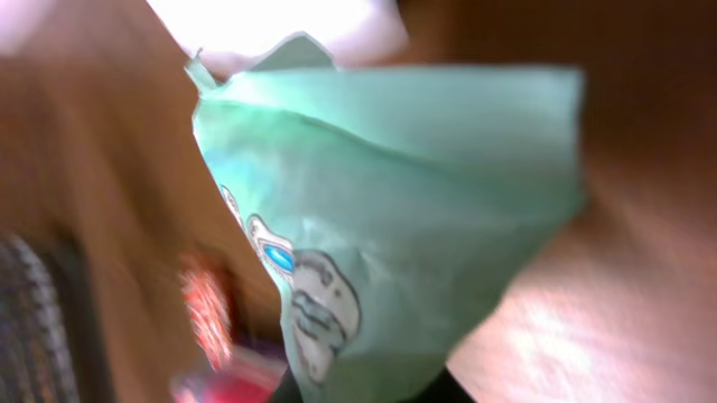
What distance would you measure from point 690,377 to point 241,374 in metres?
0.20

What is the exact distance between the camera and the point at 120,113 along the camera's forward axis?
1.027 feet

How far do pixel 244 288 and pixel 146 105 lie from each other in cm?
16.2

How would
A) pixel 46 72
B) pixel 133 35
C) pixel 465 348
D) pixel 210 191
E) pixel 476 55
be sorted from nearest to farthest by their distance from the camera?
pixel 476 55 < pixel 465 348 < pixel 210 191 < pixel 133 35 < pixel 46 72

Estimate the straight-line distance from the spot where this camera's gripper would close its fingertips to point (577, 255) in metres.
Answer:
0.07

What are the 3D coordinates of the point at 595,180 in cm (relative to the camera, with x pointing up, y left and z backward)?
(0.6, -7.1, -10.6)

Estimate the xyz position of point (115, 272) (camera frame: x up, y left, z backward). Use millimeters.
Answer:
(-83, 274, -412)

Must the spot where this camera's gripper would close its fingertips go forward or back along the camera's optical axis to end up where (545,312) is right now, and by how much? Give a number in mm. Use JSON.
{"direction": "forward", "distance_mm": 28}

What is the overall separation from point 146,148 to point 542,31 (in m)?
0.29

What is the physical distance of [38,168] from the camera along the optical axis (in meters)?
0.55

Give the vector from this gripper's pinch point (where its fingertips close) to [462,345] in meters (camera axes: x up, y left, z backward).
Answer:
(-0.024, -0.043, -0.052)

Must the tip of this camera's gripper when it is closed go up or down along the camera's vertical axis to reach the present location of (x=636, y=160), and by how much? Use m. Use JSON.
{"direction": "up", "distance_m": 0.046}

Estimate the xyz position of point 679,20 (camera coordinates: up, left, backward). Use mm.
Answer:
(44, -80, -89)

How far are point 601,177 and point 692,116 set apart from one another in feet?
0.08

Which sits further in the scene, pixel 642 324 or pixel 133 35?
pixel 133 35

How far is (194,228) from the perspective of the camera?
0.27m

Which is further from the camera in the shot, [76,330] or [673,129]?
[76,330]

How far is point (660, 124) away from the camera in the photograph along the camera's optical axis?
0.10m

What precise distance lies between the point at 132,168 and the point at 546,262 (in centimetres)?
33.2

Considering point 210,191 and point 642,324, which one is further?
point 210,191

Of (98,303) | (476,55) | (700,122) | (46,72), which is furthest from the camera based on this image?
(98,303)

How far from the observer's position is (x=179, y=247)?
0.957 ft

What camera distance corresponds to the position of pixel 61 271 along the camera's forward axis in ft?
1.65

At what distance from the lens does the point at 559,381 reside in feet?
0.41

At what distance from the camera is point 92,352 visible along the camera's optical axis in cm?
51.2

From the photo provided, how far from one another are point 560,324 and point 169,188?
272mm

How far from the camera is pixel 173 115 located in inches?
10.01
